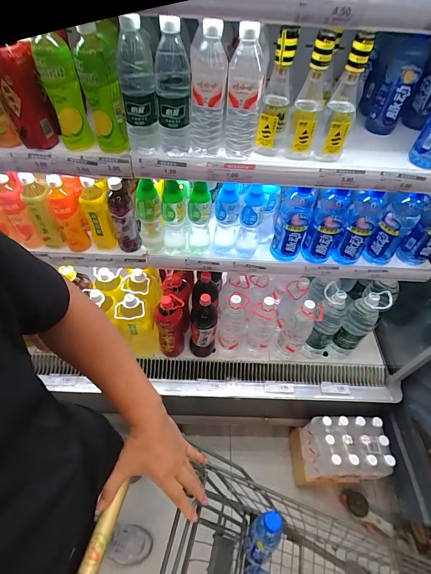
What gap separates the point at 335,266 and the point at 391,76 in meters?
0.48

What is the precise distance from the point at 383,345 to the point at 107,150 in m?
1.28

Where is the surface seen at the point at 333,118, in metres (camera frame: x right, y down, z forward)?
(0.237, -0.337, 0.611)

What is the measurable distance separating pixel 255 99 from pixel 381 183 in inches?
13.15

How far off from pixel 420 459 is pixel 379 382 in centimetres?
25.8

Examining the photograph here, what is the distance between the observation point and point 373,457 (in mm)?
1015

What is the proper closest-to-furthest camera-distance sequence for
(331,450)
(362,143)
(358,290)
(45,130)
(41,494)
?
1. (41,494)
2. (45,130)
3. (362,143)
4. (331,450)
5. (358,290)

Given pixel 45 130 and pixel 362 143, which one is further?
pixel 362 143

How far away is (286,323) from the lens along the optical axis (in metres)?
1.05

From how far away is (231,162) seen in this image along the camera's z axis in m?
0.67

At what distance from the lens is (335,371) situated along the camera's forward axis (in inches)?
45.18

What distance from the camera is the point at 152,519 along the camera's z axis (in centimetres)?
129.8

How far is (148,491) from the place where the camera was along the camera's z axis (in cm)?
134.1

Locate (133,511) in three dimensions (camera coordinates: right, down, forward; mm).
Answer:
(-347, 953, 1297)

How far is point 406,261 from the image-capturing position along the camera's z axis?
0.93m

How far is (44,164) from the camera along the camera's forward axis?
25.73 inches

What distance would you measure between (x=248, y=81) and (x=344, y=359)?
97.4cm

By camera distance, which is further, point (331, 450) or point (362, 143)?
point (331, 450)

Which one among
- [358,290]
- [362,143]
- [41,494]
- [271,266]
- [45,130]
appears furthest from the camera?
[358,290]

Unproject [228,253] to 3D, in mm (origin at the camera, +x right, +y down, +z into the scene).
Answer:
(39, -101, 916)

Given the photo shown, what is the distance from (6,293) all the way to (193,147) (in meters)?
0.50

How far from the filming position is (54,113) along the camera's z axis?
62.9 cm

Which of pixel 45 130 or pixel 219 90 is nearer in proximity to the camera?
pixel 219 90
